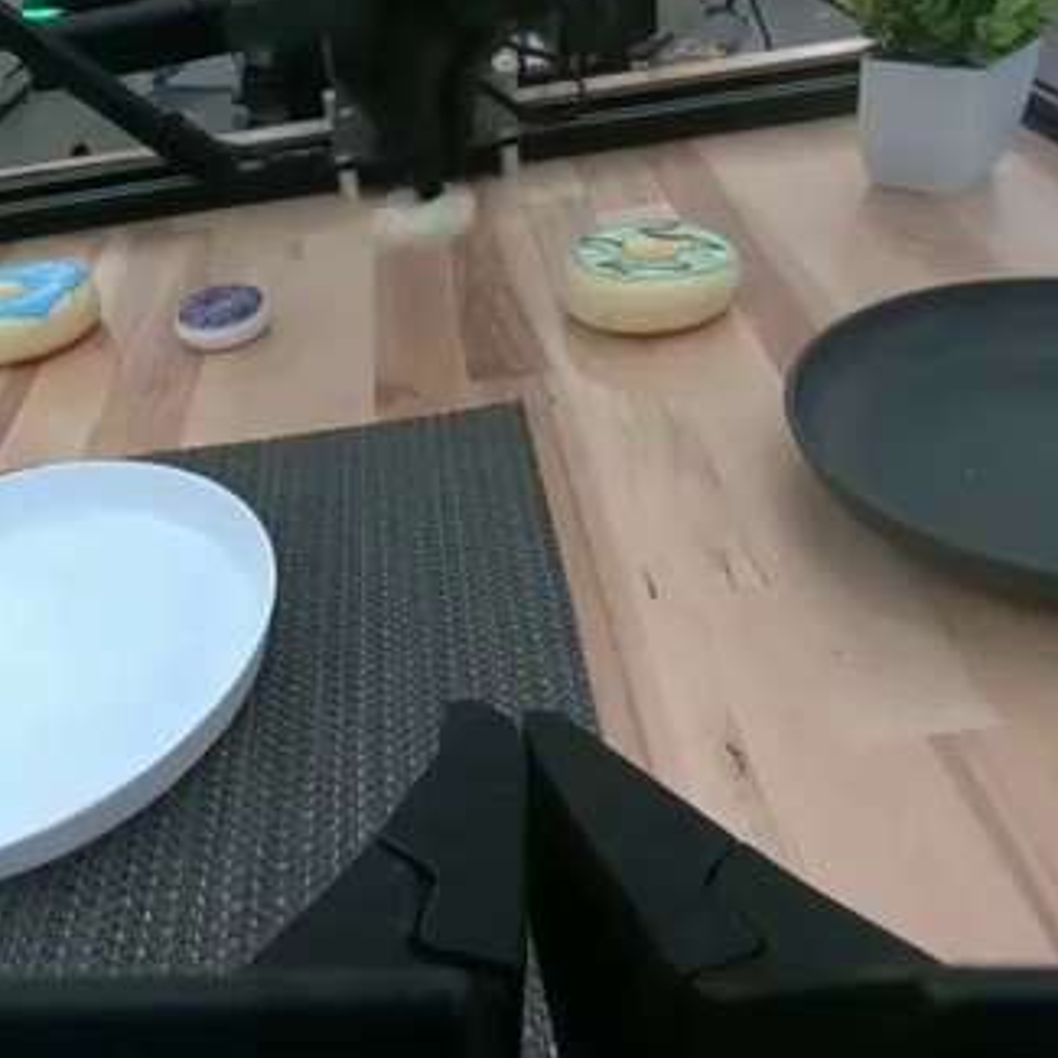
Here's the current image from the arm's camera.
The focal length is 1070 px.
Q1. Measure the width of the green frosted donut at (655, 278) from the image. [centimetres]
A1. 7.6

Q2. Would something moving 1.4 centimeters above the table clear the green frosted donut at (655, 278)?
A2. No

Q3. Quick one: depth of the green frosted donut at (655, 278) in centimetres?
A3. 47.3

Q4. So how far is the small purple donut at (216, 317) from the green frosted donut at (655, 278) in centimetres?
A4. 22.2

